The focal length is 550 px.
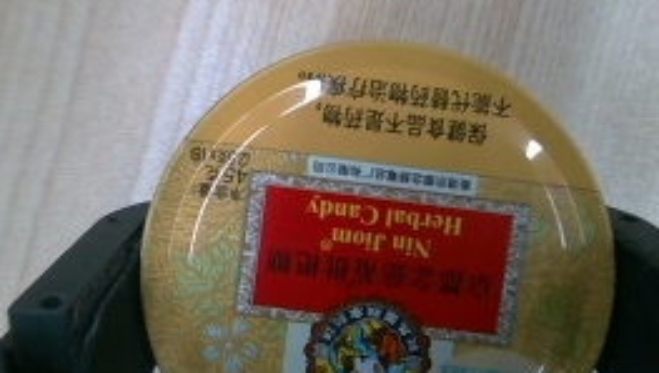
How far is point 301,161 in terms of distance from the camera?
70mm

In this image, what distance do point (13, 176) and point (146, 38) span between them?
4.0 centimetres

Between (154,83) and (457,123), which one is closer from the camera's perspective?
(457,123)

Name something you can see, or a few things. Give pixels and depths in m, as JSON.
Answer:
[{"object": "round yellow candy tin", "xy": [379, 279], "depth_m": 0.070}]

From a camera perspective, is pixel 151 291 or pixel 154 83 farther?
pixel 154 83

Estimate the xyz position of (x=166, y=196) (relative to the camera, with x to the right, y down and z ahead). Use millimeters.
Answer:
(-21, 1, 70)

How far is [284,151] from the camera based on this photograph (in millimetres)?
70

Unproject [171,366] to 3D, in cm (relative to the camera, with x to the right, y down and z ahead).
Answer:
(-2.1, 2.4, 7.1)

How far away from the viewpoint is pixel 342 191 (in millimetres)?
70

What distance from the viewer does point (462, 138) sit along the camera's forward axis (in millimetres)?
70

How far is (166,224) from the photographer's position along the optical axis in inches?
2.76

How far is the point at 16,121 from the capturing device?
10.9 cm

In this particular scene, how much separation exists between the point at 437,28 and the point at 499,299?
0.061 m

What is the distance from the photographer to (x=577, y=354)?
0.236ft

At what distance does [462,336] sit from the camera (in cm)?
7.1

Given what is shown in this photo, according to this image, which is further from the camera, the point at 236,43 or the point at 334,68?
the point at 236,43

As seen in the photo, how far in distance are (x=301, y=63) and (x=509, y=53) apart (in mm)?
59

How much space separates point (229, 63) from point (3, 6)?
48mm
